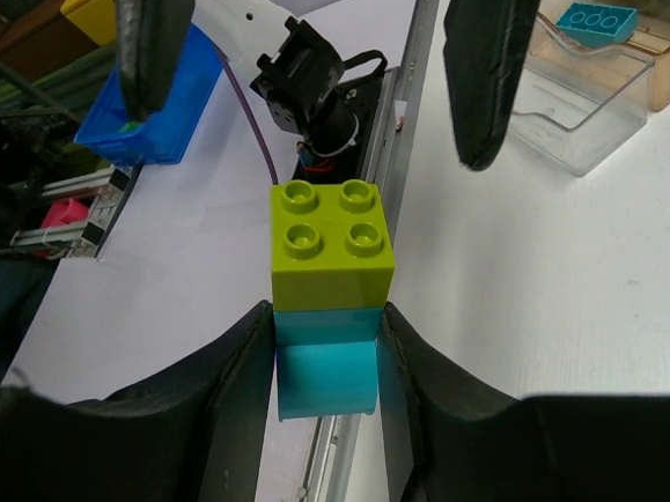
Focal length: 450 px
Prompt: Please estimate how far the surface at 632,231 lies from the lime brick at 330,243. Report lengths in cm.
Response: About 31.9 cm.

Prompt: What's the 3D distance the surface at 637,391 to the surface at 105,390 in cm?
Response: approx 58.0 cm

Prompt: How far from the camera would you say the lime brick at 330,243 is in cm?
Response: I'd say 11.9 cm.

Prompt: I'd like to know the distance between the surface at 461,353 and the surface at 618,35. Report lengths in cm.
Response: About 32.0 cm apart.

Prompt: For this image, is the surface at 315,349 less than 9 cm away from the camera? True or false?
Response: False

